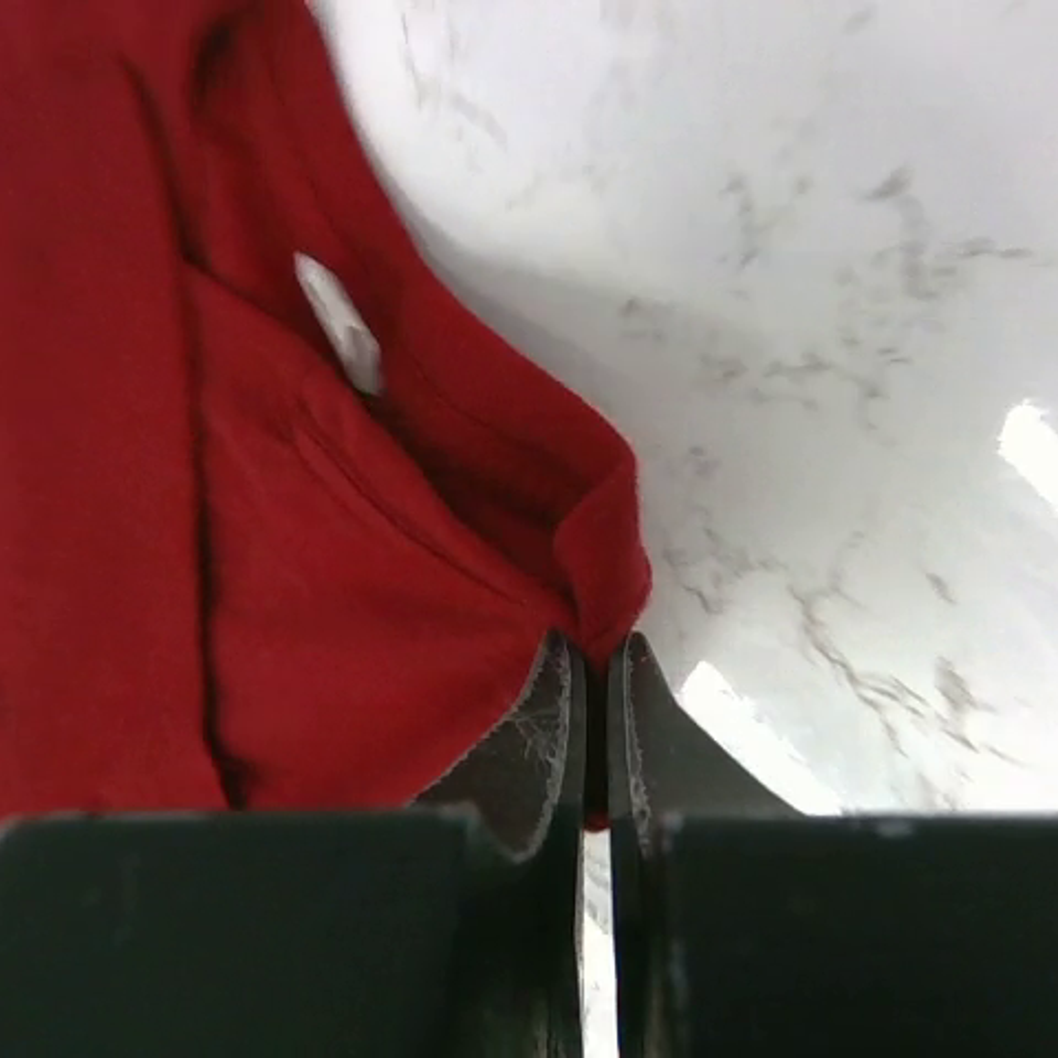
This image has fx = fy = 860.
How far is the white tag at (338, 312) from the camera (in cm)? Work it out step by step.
True size ≈ 3.3 cm
Opposite edges: (311, 259), (378, 390)
Size in the image = √((378 − 311)² + (390 − 259)²) = 147 px
Distance = focal length × true size / size in the image = 860 × 3.3 / 147 = 19.3 cm
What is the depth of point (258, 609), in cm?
21.2
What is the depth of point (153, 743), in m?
0.224
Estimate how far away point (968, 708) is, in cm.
17.4
